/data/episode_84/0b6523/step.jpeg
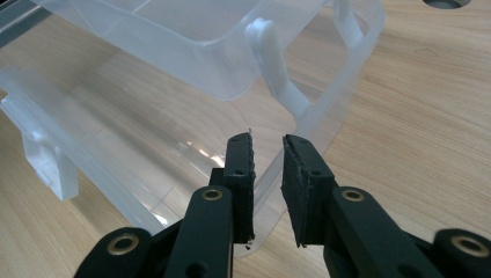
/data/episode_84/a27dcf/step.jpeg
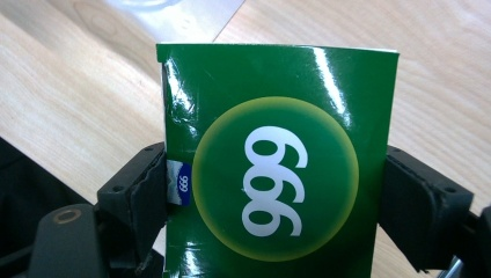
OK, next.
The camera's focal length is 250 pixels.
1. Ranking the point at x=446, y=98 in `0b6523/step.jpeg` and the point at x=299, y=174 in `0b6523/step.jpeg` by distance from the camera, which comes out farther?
The point at x=446, y=98 in `0b6523/step.jpeg`.
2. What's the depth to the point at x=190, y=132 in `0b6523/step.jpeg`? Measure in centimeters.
25.4 cm.
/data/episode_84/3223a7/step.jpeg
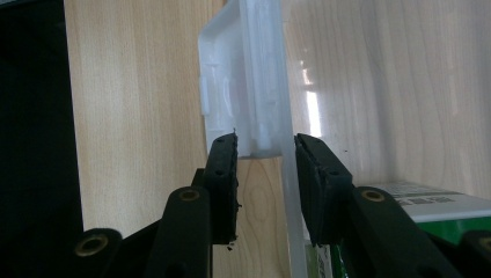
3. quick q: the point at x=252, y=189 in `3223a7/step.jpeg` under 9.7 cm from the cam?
No.
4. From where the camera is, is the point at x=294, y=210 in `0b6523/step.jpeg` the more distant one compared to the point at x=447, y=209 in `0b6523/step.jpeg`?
No.
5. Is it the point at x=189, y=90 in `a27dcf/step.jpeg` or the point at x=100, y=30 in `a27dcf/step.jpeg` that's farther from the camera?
The point at x=100, y=30 in `a27dcf/step.jpeg`.
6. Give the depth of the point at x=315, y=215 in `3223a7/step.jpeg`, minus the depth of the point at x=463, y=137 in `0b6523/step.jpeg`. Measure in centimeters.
-12.5 cm.
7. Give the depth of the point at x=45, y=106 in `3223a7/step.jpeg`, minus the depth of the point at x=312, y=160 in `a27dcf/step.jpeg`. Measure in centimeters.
15.5 cm.
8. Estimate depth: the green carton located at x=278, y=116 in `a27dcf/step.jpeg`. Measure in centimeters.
7.8 cm.
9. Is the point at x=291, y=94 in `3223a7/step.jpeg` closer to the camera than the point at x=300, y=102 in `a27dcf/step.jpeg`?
No.
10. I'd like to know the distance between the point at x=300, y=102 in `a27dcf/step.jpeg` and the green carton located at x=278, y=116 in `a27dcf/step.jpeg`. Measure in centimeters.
0.8 cm.
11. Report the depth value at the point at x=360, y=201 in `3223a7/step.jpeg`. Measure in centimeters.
6.7 cm.
